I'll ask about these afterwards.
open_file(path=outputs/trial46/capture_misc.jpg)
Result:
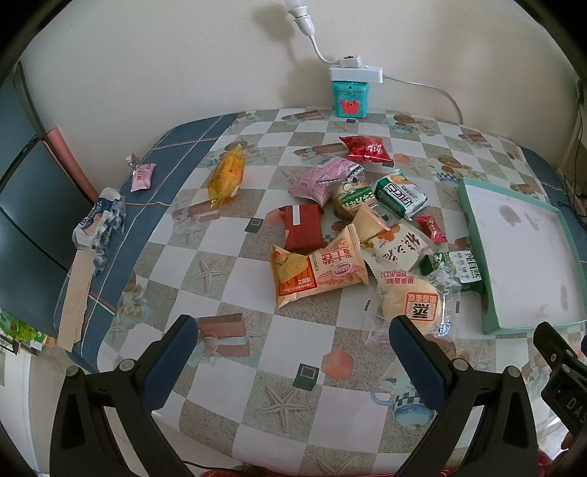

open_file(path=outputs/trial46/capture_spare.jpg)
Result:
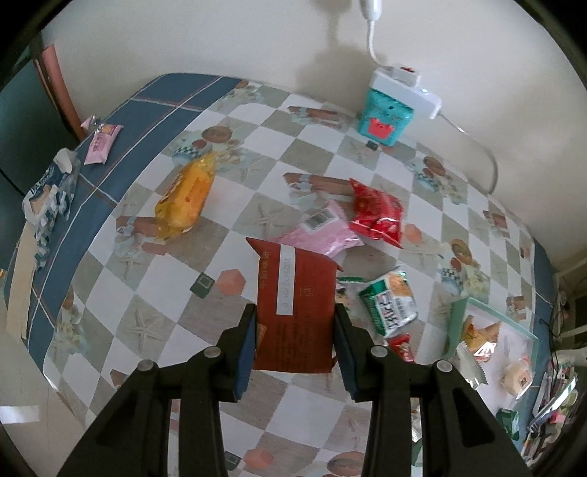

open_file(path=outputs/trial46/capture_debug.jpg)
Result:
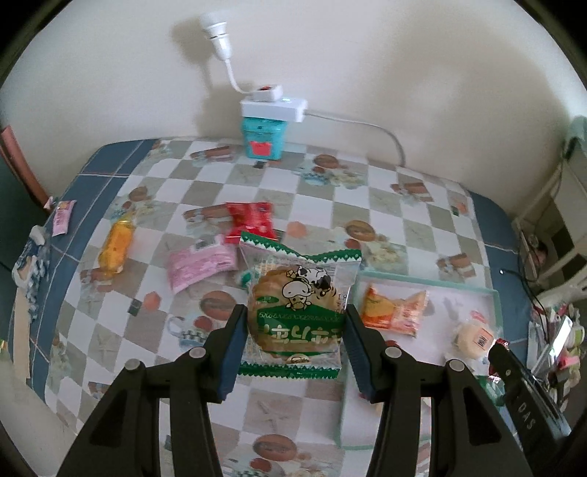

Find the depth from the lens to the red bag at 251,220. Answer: 0.295 m
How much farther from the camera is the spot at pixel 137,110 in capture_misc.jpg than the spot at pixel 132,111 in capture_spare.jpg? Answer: 0.226 m
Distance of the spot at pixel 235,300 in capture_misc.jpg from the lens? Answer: 0.246 m
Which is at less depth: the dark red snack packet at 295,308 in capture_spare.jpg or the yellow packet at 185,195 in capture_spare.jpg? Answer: the dark red snack packet
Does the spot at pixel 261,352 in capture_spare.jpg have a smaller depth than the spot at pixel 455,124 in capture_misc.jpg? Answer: yes
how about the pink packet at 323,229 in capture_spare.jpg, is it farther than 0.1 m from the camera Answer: yes
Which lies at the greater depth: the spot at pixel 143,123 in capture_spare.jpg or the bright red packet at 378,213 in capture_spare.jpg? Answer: the spot at pixel 143,123 in capture_spare.jpg
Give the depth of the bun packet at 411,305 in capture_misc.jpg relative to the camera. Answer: 0.170 m
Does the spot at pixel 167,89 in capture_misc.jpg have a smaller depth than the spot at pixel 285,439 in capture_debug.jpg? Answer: no
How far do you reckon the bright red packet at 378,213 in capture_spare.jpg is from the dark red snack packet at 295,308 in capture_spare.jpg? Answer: 0.173 m
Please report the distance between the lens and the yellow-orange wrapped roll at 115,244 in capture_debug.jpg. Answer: 0.262 m
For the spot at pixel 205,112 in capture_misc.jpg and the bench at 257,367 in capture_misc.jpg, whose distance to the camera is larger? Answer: the spot at pixel 205,112 in capture_misc.jpg
